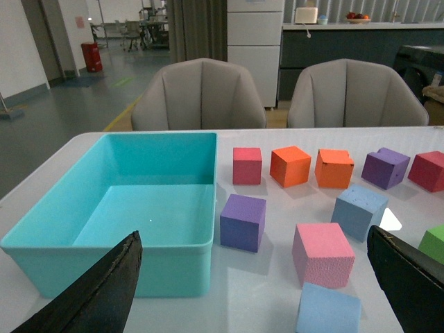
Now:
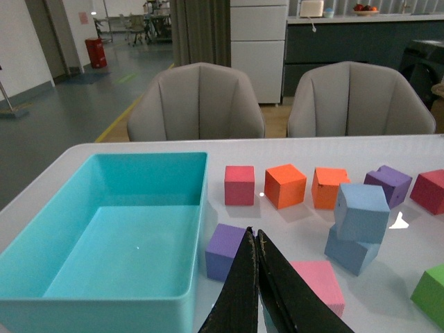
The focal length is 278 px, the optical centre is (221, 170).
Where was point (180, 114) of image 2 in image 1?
[182, 108]
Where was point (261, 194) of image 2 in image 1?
[267, 175]
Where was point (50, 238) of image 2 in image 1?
[68, 206]
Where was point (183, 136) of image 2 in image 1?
[185, 129]
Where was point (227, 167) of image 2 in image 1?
[234, 149]
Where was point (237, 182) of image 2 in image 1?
[245, 161]
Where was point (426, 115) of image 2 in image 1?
[419, 109]
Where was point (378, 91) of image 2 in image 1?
[374, 87]
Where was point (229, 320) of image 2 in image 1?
on the gripper
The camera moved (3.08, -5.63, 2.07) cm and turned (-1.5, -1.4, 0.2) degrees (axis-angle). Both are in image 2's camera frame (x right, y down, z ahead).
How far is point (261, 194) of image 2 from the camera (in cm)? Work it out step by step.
Same point in image 1: (267, 175)
Lens distortion: small
Without the rotation = (267, 175) rotated by (1.5, 1.4, -0.2) degrees = (274, 168)
Parallax in y = 168 − 194 = -26 px
Pixels from centre = 168 − 170 = -2 px
Depth = (focal length × move down − pixels from centre × move ahead) / parallax = (278 × (-5.63) − (-2) × 2.07) / (-26) = (-1565.14 − (-4.14)) / (-26) = -1561 / (-26) = 60.0 cm
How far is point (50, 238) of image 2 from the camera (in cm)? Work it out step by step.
Same point in image 1: (68, 206)
Lens distortion: small
Without the rotation = (68, 206) rotated by (1.5, 1.4, -0.2) degrees = (77, 199)
Parallax in y = 199 − 238 = -39 px
Pixels from centre = 199 − 170 = 29 px
Depth = (focal length × move down − pixels from centre × move ahead) / parallax = (278 × (-5.63) − 29 × 2.07) / (-39) = (-1565.14 − 60.03) / (-39) = -1625.17 / (-39) = 41.7 cm
